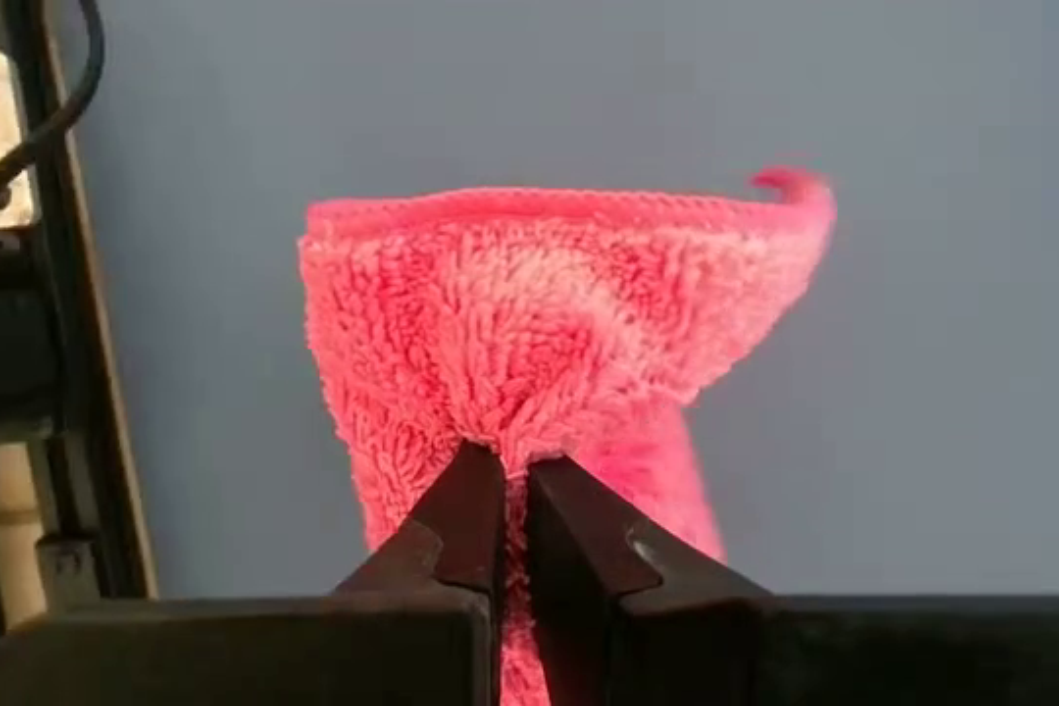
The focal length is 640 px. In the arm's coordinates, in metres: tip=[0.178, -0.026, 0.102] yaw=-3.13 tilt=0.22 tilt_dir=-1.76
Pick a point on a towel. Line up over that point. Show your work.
Towel: pixel (504, 436)
Where the gripper would land: (467, 370)
Error right in the image ~ -0.002 m
Error up in the image ~ 0.008 m (measured in the arm's xy plane; from this camera angle, the point appears below the landing spot)
Image right, in the arm's axes = (cos(yaw), sin(yaw)) = (cos(-3.13), sin(-3.13)) = (-1.000, -0.012)
Image up, in the arm's axes = (-sin(yaw), cos(yaw)) = (0.012, -1.000)
Move = error right * image right + error up * image up = -0.002 * (-1.000, -0.012) + 0.008 * (0.012, -1.000) = (0.002, -0.008) m
Goal = tip + move = (0.178, -0.026) + (0.002, -0.008) = (0.180, -0.034) m
Length of the move = sqrt(0.002**2 + (-0.008)**2) = 0.008 m
Lined up to begin with (within 0.02 m)? 0.008 < 0.02, so yes
